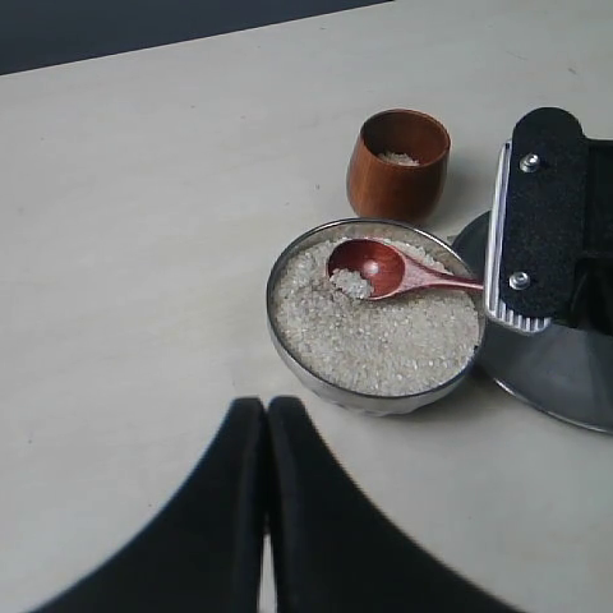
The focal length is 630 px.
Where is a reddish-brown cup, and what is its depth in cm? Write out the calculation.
Position in the image: (386, 190)
Edge pixels: (351, 157), (444, 173)
Size in the image = sqrt((444 - 351)**2 + (173 - 157)**2) = 94 px
Actual size ~ 6.9 cm
Depth = focal length * actual size / size in the image = 630 * 6.9 / 94 = 46.2 cm
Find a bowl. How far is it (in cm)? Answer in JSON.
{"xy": [346, 229], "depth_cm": 44.1}
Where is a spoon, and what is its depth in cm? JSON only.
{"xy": [392, 273], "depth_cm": 42.6}
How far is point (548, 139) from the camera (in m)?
0.26
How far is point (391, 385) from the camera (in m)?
0.37
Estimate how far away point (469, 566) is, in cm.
36.3
